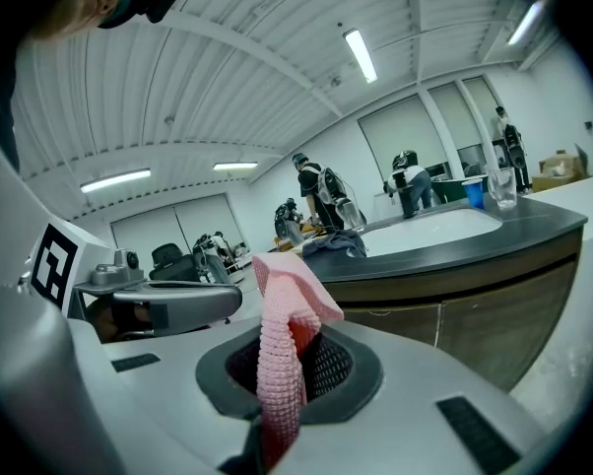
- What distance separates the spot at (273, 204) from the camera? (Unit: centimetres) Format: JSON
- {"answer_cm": 484.4}
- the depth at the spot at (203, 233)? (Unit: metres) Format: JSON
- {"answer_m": 3.809}
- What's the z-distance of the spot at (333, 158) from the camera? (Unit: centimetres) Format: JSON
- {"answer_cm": 347.1}
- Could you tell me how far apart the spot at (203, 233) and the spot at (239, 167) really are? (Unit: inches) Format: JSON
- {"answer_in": 83.1}
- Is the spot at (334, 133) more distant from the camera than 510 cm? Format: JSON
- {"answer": false}
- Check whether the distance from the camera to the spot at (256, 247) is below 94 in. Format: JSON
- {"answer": false}
